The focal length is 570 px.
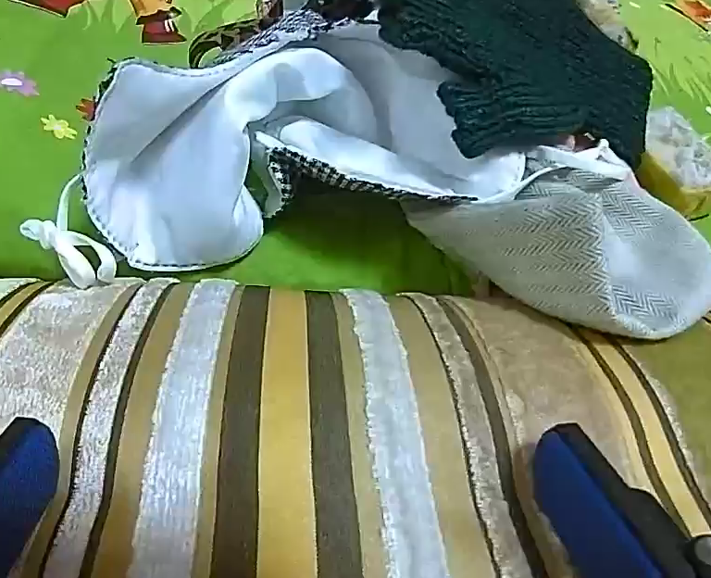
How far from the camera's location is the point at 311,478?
0.102 m

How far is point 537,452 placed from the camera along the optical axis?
0.106m

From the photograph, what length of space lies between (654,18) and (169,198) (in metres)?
0.494

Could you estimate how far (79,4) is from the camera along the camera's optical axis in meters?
0.299

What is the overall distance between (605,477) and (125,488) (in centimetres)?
8.6

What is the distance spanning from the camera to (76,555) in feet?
0.275

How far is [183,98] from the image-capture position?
0.168 m

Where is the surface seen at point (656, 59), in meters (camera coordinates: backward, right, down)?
(-0.388, 0.248, -0.178)

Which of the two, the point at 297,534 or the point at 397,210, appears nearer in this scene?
the point at 297,534

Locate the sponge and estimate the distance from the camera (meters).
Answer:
(691,166), 0.259 meters

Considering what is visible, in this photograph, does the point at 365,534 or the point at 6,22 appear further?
the point at 6,22

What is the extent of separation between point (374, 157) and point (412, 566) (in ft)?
0.437

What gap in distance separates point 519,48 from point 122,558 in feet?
0.638

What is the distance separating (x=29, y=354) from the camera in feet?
0.413

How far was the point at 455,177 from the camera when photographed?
7.12 inches

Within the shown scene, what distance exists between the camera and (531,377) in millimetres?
136

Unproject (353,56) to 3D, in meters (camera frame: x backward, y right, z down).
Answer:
(-0.188, 0.000, -0.080)

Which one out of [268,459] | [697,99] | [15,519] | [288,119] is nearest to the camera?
[15,519]
